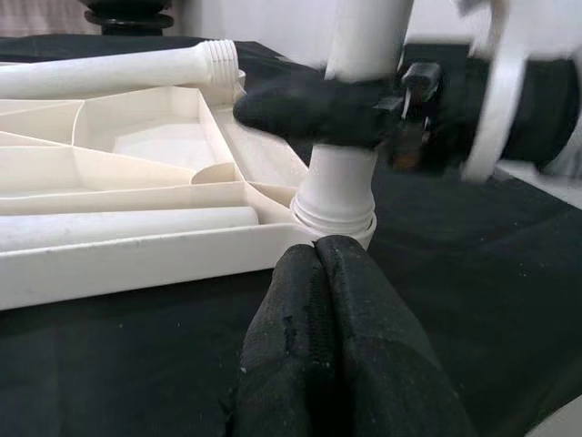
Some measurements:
What depth would a depth sensor at the camera report for the surface at (16, 397)?
[a] 0.161 metres [b] 0.108 metres [c] 0.356 metres [d] 0.240 metres
[a] 0.161 metres
The surface at (392, 118) to the surface at (331, 104), how far?
[a] 0.053 metres [b] 0.026 metres [c] 0.108 metres [d] 0.218 metres
[b] 0.026 metres
Need depth of the surface at (392, 118) from the camera.
[a] 0.153 metres [b] 0.293 metres
[a] 0.153 metres
Can you tell how far the surface at (560, 147) is from the camera?
[a] 0.151 metres [b] 0.323 metres
[a] 0.151 metres
Which one is deeper in the image, the surface at (432, 358) or the surface at (135, 290)?
[a] the surface at (432, 358) [b] the surface at (135, 290)
[b] the surface at (135, 290)
